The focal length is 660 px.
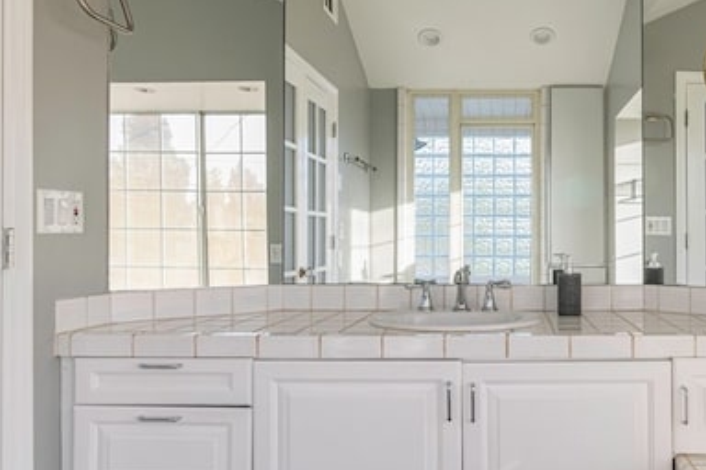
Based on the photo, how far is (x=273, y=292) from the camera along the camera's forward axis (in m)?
2.24

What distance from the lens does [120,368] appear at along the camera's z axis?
173 centimetres

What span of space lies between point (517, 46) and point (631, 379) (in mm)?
1183

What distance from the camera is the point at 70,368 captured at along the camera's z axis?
175cm

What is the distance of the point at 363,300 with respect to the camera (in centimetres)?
227

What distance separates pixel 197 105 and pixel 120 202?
0.41 metres

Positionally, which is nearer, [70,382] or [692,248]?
[70,382]

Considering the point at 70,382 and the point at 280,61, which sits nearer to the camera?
the point at 70,382

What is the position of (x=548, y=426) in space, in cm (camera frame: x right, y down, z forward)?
(49, 48, 165)

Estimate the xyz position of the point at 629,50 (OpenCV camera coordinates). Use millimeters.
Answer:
(934, -623, 2218)

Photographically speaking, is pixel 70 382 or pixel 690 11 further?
pixel 690 11

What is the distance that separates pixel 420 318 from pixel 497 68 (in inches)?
35.2

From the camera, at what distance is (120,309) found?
1.98 metres

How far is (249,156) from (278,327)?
0.66 m

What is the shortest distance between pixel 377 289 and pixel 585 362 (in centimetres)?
80

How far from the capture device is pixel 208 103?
2181 millimetres

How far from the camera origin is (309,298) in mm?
2260

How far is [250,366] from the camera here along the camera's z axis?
67.2 inches

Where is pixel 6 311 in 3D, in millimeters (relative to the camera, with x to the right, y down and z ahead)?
(-831, 183, 1612)

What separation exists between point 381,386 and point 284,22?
1.31 metres

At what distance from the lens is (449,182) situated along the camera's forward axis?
227 centimetres
